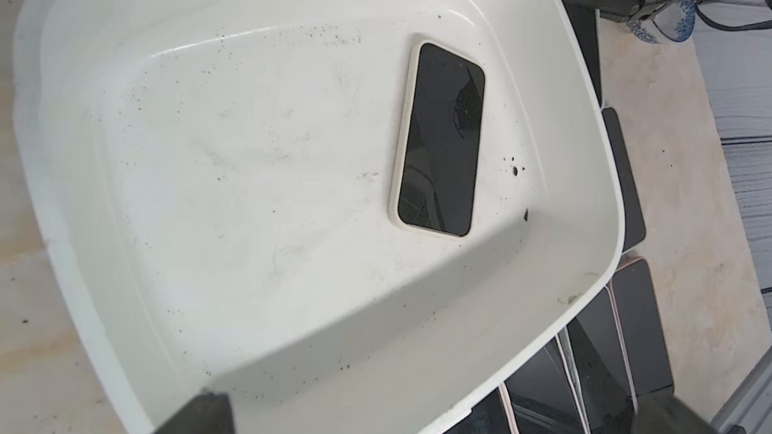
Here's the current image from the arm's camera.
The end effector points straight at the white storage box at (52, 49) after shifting 5.9 inches left and 1.7 inches up.
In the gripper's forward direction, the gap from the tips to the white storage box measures 4.5 inches.
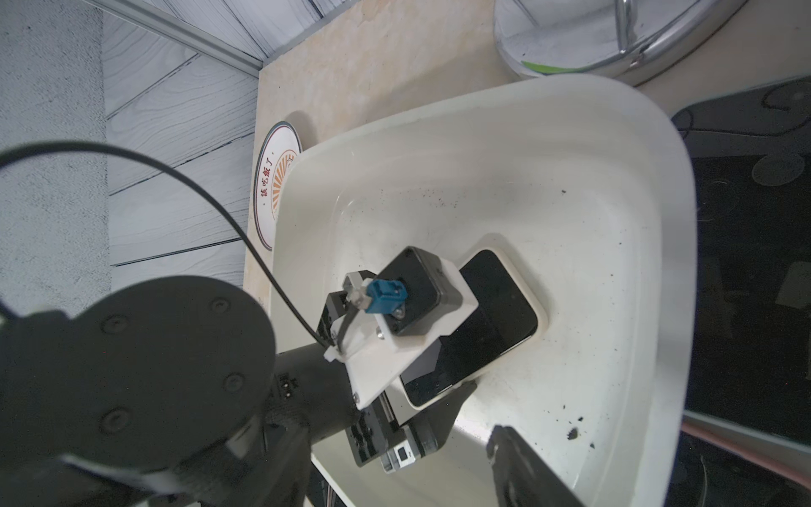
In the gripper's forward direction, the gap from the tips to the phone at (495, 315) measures 4.2 inches.
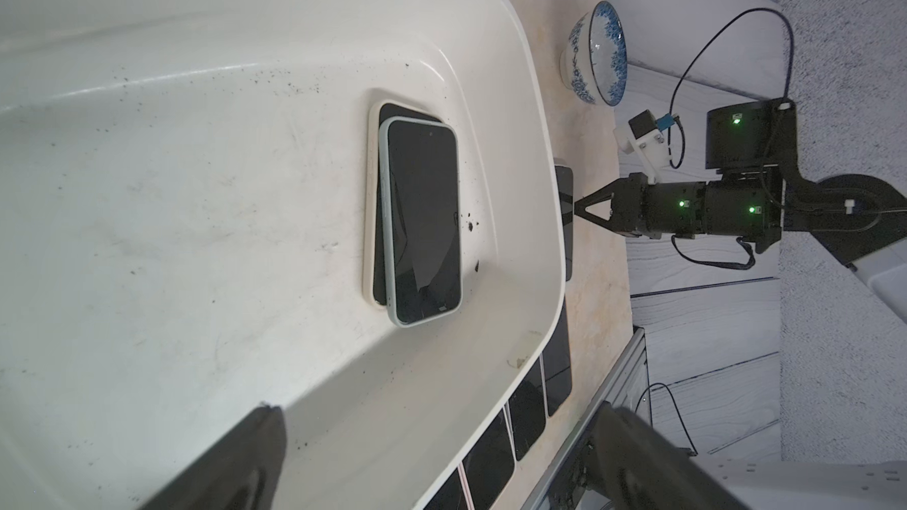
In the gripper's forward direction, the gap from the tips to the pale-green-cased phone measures 7.1 inches.
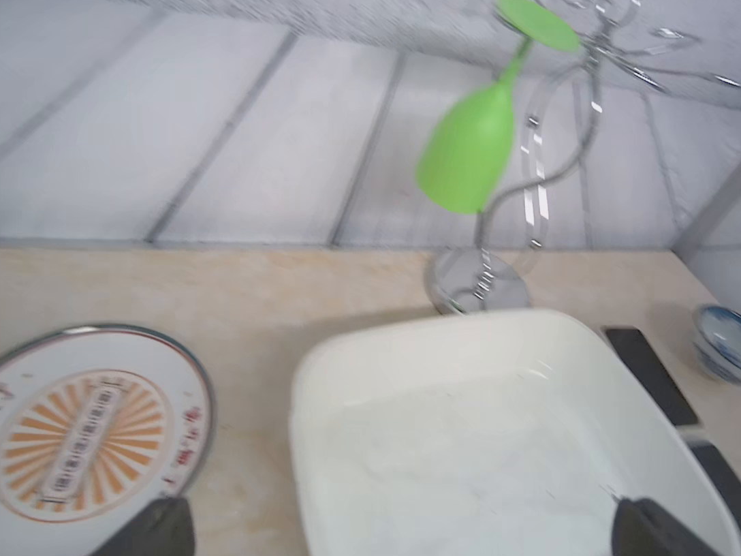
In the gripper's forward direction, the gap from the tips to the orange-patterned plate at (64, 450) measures 7.0 inches.
